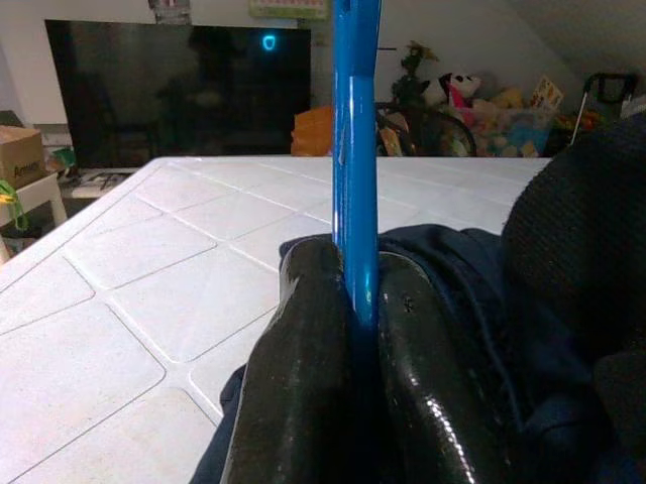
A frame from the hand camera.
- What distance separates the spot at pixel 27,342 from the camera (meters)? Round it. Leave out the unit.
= 0.32
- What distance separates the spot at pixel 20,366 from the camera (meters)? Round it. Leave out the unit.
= 0.29
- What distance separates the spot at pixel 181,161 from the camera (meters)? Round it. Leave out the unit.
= 0.83
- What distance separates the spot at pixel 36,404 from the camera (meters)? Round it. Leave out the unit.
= 0.26
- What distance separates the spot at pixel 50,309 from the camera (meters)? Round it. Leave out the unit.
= 0.36
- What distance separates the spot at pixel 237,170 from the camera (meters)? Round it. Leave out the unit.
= 0.78
